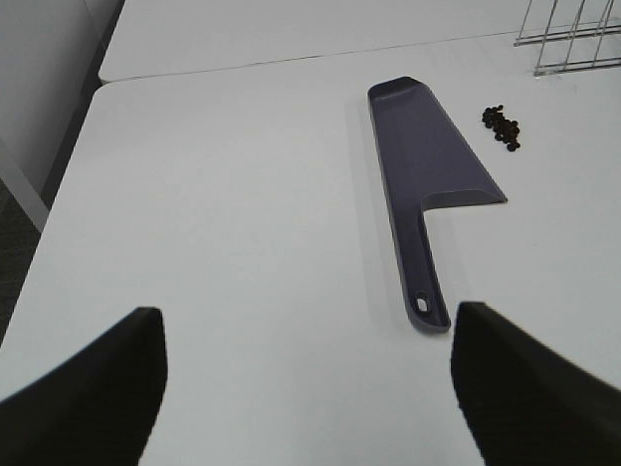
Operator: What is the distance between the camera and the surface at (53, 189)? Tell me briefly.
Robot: The distance from the camera to the surface at (53, 189) is 0.587 m.
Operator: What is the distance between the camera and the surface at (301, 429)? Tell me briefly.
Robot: The distance from the camera to the surface at (301, 429) is 0.351 m.
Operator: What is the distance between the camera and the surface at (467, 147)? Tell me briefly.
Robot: The distance from the camera to the surface at (467, 147) is 0.510 m.
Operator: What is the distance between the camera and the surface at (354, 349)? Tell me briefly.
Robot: The distance from the camera to the surface at (354, 349) is 0.384 m.
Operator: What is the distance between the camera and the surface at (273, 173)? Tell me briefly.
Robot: The distance from the camera to the surface at (273, 173) is 0.511 m.
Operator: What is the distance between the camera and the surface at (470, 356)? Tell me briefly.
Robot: The distance from the camera to the surface at (470, 356) is 0.111 m.
